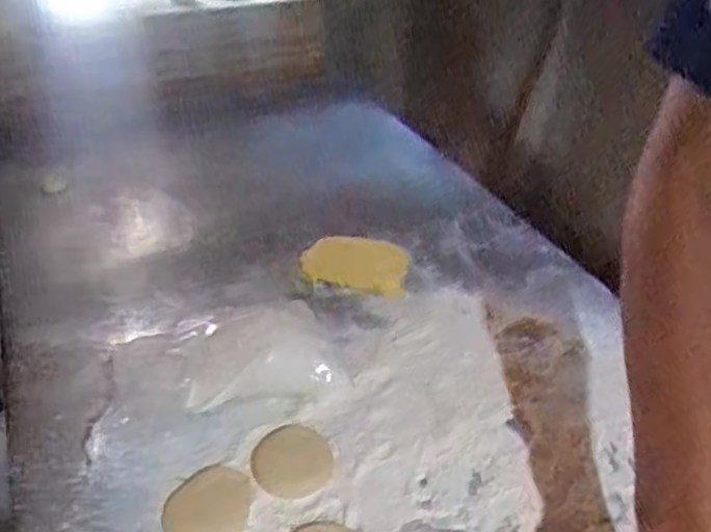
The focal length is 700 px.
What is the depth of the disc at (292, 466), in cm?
57.3
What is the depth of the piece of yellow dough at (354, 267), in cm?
76.6
